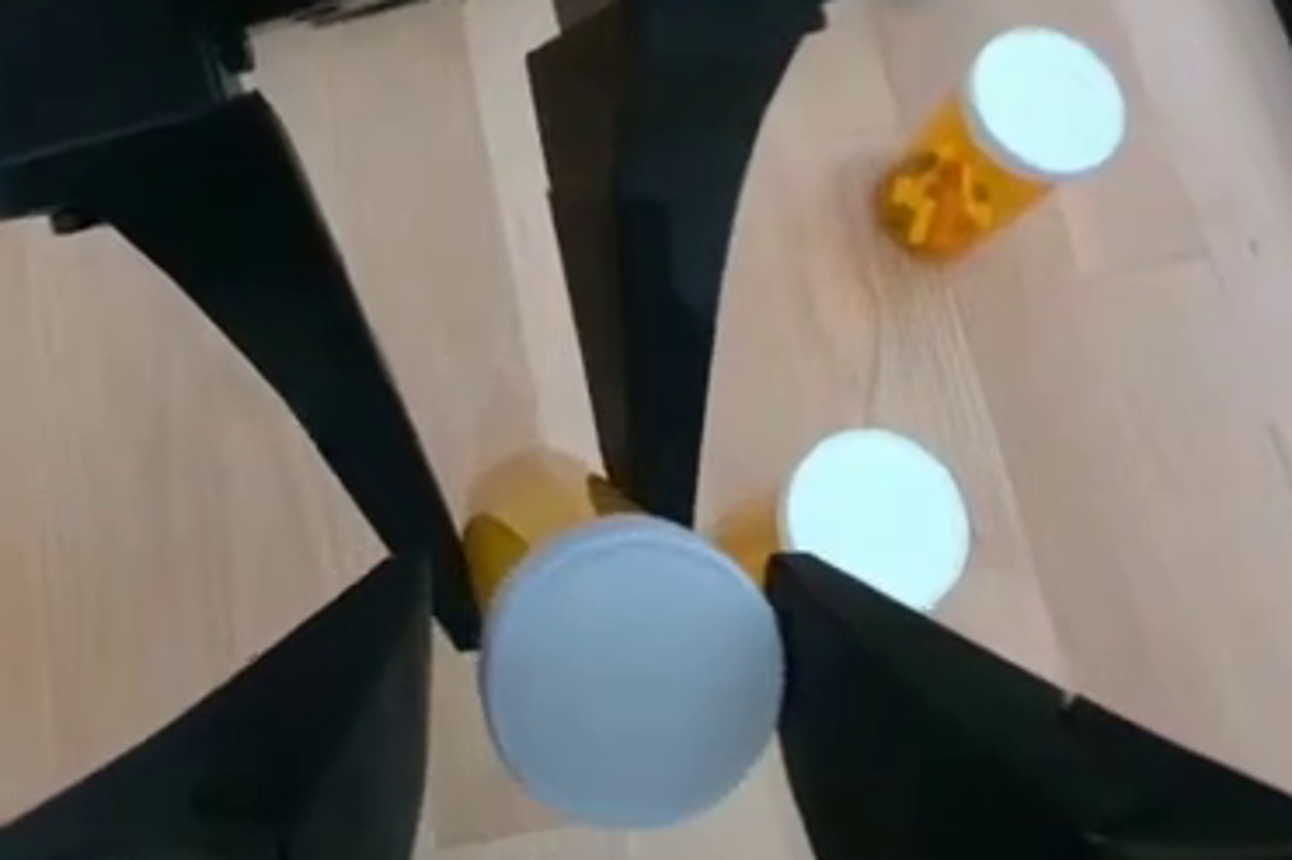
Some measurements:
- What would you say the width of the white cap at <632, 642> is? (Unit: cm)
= 2.6
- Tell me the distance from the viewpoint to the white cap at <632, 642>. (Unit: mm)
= 96
